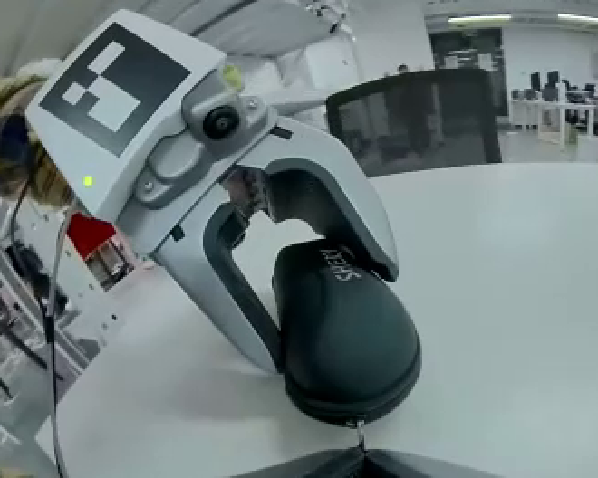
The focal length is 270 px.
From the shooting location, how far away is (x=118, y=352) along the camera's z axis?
0.949 ft

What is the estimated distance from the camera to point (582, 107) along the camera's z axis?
2.693 meters

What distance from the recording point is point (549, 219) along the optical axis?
231mm

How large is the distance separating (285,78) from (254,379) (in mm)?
2261

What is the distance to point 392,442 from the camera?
4.01 inches

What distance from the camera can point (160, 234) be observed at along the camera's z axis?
0.438ft

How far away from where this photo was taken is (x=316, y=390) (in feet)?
0.324

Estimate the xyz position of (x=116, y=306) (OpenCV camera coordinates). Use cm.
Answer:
(-31.1, 9.6, 43.2)

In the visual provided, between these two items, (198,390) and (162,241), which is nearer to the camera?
(162,241)

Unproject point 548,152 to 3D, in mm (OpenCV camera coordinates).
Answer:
(3390, -1499, 2985)

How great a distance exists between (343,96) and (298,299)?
847mm

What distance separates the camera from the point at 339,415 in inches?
3.64

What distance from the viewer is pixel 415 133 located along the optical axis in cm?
75.5

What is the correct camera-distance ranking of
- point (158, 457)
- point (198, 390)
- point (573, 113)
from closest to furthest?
point (158, 457)
point (198, 390)
point (573, 113)

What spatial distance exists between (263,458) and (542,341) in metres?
0.182

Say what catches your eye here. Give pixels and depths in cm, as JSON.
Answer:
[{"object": "case", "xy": [348, 326], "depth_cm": 11.1}]

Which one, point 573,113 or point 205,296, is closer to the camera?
point 205,296

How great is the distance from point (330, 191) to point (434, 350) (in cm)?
11.4
